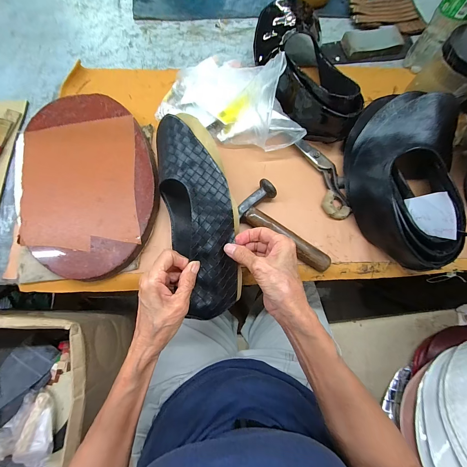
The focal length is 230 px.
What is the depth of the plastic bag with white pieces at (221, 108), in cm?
36.1
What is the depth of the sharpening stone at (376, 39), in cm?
43.0
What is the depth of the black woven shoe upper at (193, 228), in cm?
30.3
